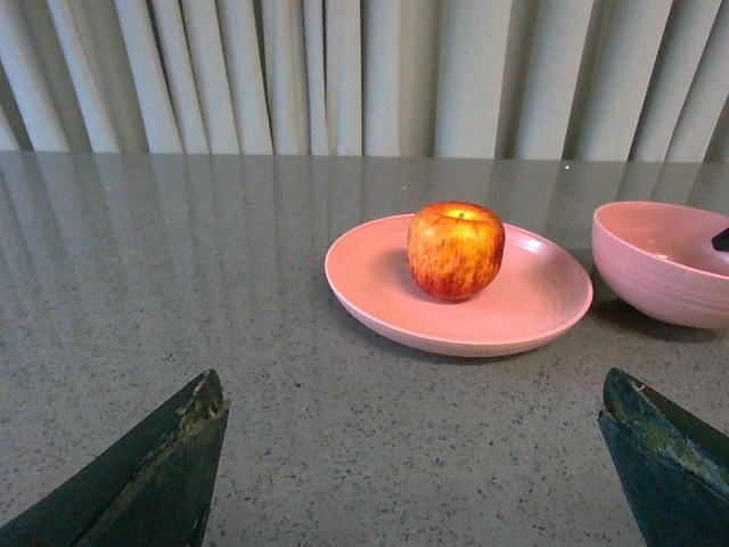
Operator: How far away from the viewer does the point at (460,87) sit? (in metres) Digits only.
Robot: 0.663
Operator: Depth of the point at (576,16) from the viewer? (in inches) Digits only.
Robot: 23.6
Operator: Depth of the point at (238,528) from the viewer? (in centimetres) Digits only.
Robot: 18.8
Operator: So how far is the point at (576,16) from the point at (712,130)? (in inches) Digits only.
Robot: 11.6
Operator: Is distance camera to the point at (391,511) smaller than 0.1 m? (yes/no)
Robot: no
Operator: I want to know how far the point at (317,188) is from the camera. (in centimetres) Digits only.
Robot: 57.9
